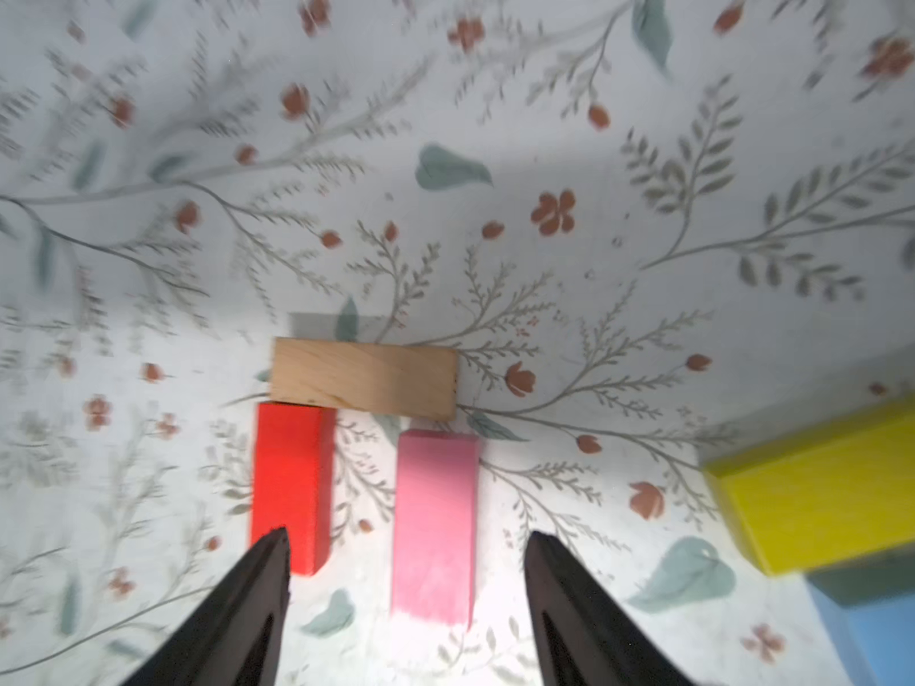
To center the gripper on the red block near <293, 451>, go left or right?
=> Left, judging by the image.
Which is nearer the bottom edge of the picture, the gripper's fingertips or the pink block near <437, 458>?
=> The gripper's fingertips are closer to the bottom edge than the pink block near <437, 458>.
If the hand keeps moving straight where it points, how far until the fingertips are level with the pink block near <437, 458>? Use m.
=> I'd say 0.041 meters.
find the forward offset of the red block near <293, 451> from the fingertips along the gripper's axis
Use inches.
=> 2.1 inches more.
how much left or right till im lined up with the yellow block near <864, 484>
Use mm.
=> It comes to 126 millimeters right.
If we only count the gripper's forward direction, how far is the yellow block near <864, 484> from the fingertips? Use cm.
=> Close to 1.7 centimeters.
